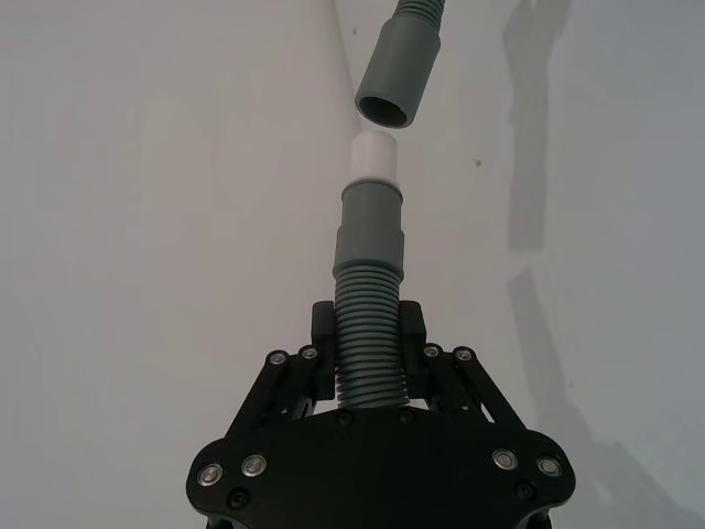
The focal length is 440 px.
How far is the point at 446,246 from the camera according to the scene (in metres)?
0.32

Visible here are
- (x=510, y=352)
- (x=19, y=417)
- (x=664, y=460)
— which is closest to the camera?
(x=664, y=460)

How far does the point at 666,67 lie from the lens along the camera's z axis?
192 millimetres

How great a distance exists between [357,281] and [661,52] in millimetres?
174

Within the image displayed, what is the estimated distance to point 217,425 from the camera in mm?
397

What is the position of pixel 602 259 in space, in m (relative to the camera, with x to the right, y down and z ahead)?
(0.124, -0.003, 0.212)

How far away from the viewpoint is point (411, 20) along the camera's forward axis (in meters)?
0.19

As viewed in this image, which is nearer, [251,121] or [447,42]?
[447,42]

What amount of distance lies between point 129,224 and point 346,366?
35.2cm

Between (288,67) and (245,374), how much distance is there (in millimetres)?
327

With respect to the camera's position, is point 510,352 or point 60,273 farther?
point 60,273

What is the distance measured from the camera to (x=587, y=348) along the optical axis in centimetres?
21.5

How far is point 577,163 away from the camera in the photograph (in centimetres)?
22.8

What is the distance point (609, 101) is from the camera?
0.21 metres

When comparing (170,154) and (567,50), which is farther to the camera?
(170,154)

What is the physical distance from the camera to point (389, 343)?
161mm

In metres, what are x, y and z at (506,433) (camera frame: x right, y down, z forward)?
(0.043, 0.047, 0.120)

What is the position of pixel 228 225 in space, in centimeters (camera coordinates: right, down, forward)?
(-12.6, -4.2, 44.3)

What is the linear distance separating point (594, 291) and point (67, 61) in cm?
53.7

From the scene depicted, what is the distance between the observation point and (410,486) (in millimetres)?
107

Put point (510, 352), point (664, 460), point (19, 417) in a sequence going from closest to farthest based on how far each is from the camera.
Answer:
point (664, 460) → point (510, 352) → point (19, 417)

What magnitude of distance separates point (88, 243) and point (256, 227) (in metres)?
0.16

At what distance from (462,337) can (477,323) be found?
1.8 centimetres
